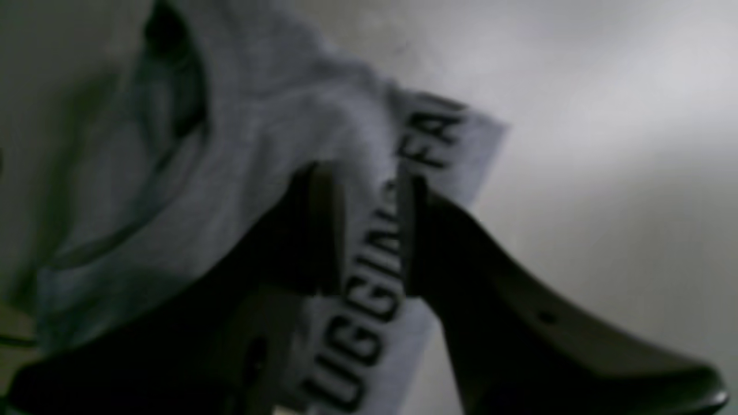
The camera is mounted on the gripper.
Please tell me the depth of the surface at [89, 39] as seen from the camera.
Answer: It's roughly 22.1 centimetres from the lens.
Please tell me the depth of the surface at [48, 110] as seen from the camera.
Answer: It's roughly 21.7 centimetres from the lens.
Please tell me the depth of the surface at [59, 197] as seen from the camera.
Answer: It's roughly 21.8 centimetres from the lens.
Please tell me the depth of the surface at [632, 226] as seen from the camera.
Answer: It's roughly 24.5 centimetres from the lens.
Please tell me the depth of the surface at [640, 45] as seen from the camera.
Answer: It's roughly 25.2 centimetres from the lens.
Please tell me the depth of the surface at [6, 187] as seen from the camera.
Answer: It's roughly 21.3 centimetres from the lens.
